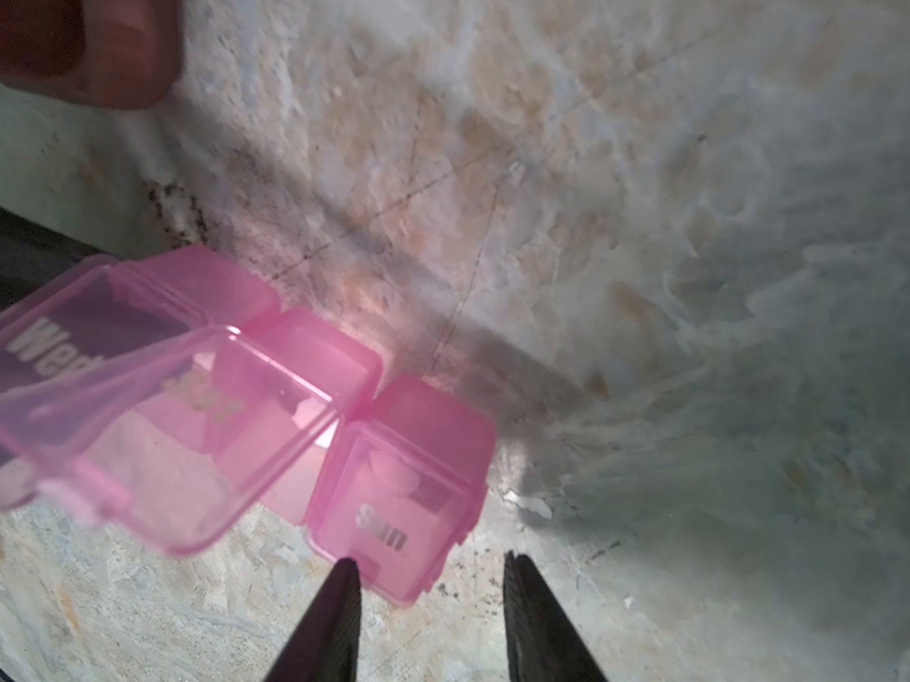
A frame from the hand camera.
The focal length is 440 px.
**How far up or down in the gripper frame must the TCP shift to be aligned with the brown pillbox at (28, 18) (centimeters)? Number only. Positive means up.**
10.2

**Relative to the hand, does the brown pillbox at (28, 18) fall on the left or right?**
left

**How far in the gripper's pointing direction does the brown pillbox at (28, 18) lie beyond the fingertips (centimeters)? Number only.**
4.0

